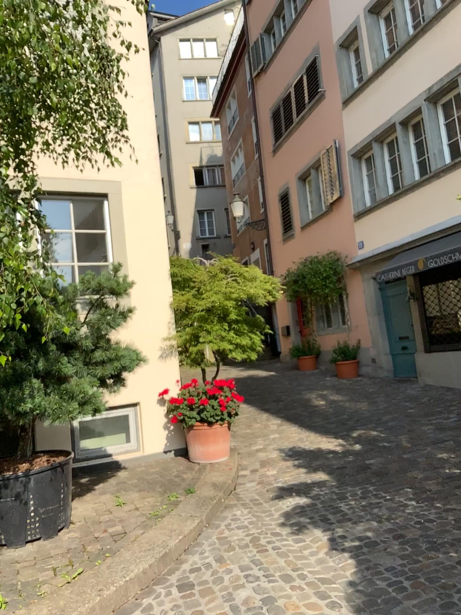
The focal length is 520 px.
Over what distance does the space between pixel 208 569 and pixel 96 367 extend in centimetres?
154

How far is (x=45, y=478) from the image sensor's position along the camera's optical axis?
3561 mm

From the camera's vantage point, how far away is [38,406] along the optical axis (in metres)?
3.57

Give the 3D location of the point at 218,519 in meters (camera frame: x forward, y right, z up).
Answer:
(3.86, -0.10, -1.60)

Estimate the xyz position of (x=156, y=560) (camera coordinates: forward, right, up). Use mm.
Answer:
(3227, -471, -1588)

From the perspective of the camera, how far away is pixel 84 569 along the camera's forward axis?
3.03m

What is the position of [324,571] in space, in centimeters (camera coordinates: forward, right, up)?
(297, 53, -153)

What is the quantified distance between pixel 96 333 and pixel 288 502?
2.02 metres

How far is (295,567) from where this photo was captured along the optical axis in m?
3.05

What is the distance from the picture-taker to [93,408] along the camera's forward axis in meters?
3.76

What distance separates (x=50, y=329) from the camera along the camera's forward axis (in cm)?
352

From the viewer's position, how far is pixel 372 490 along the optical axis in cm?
419

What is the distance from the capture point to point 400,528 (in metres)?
3.43

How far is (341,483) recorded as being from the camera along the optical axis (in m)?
4.45
